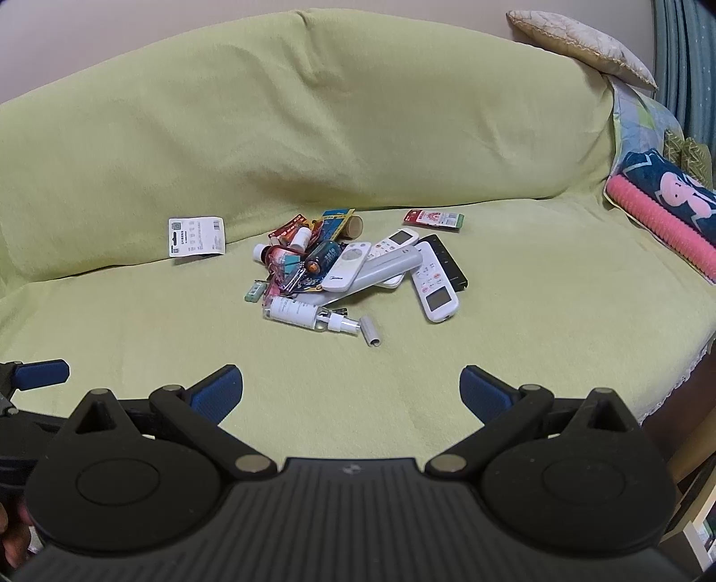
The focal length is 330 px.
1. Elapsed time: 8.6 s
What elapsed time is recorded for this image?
The recorded elapsed time is 8.6 s.
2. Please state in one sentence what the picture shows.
The picture shows a pile of small household items, including remote controls and a spray bottle, on a sofa draped in light green fabric, with a black gripper in the foreground.
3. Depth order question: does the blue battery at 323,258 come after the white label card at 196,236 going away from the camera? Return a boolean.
False
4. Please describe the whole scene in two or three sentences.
A sofa covered with light green fabric holds a cluster of assorted items, among them white remotes, a black remote, a clear spray bottle and colourful packets, with a white printed card lying to the left. Cushions and a blue-grey curtain are visible on the right. A black gripper with blue pads occupies the foreground, and part of another similar device appears at the left edge.
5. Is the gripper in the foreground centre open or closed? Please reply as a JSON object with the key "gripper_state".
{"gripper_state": "open"}
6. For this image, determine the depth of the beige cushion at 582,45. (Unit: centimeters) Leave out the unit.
57.1
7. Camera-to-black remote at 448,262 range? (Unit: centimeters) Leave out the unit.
49.9
